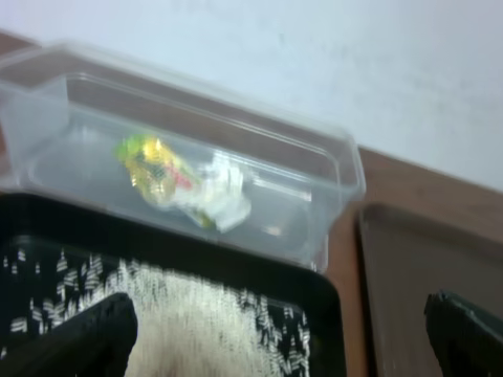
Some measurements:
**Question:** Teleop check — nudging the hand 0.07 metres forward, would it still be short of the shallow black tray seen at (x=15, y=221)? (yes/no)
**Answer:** Yes.

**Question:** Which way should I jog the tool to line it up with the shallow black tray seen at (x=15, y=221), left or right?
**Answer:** left

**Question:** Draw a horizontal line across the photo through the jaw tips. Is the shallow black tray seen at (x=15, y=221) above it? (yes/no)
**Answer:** Yes.

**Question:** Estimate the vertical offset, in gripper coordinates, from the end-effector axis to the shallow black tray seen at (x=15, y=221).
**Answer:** 0.064 metres down.

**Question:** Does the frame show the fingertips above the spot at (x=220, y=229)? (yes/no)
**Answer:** No.

